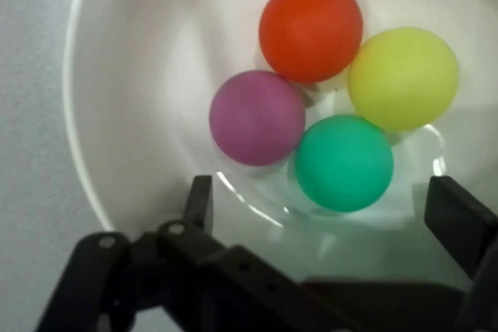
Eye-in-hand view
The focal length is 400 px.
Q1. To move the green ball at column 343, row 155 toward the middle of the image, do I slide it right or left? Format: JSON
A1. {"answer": "left"}

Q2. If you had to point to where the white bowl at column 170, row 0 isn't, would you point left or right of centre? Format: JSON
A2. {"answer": "right"}

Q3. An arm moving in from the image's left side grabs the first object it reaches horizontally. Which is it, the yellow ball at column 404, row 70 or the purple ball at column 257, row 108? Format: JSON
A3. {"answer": "the purple ball"}

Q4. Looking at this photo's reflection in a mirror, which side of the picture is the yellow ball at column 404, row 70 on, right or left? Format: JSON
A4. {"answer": "left"}

